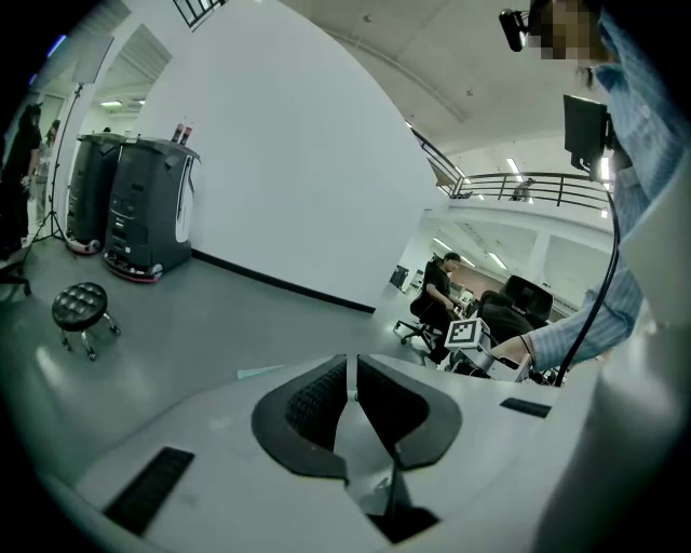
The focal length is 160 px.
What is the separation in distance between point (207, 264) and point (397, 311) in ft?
9.73

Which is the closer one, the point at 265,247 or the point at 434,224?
the point at 265,247

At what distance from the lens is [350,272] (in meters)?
2.00

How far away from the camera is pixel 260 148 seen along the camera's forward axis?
1.21 metres

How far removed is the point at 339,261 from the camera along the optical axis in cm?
191.1

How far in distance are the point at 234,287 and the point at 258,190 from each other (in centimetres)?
97.6

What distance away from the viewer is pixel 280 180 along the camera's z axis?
139.9 centimetres

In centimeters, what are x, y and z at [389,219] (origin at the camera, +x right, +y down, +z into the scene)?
(50.3, -68.0, 185.7)

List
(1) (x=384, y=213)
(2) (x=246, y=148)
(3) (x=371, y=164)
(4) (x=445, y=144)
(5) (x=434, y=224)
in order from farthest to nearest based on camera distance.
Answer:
(5) (x=434, y=224) → (4) (x=445, y=144) → (1) (x=384, y=213) → (3) (x=371, y=164) → (2) (x=246, y=148)

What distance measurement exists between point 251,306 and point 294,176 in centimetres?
128.7

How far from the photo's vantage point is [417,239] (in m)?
5.26

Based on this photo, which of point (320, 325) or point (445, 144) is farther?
point (445, 144)

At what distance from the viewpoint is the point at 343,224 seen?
1.75 metres

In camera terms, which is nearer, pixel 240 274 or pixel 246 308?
pixel 246 308

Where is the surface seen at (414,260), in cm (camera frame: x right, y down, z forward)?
(238.2, -56.5, 555.0)

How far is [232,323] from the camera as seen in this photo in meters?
1.01

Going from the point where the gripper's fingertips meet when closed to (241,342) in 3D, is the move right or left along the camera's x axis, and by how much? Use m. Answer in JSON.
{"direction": "left", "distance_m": 0.696}

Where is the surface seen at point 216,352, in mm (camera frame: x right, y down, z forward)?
(-756, 441, 750)

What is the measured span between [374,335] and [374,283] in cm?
69.3

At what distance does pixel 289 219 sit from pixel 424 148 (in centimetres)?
389.8

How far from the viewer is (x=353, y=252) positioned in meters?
1.91

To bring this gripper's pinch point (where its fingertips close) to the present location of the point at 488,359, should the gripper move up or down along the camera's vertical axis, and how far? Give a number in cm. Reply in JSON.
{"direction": "down", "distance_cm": 7.9}

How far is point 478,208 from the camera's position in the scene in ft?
9.49

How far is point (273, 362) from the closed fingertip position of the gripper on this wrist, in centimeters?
104.8

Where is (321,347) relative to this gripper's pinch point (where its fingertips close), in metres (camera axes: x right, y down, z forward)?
(-0.214, 0.513, 1.131)

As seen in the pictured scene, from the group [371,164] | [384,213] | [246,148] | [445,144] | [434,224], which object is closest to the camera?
[246,148]

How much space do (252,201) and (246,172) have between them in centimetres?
29.3
